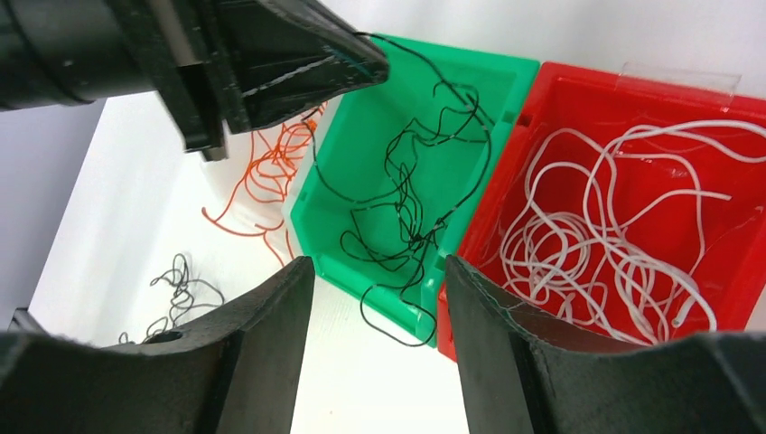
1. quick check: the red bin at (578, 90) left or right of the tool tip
Right
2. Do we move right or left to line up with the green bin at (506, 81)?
Right
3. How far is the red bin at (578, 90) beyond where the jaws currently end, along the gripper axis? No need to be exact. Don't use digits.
Four inches
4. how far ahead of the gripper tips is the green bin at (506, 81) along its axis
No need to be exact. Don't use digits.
Five inches
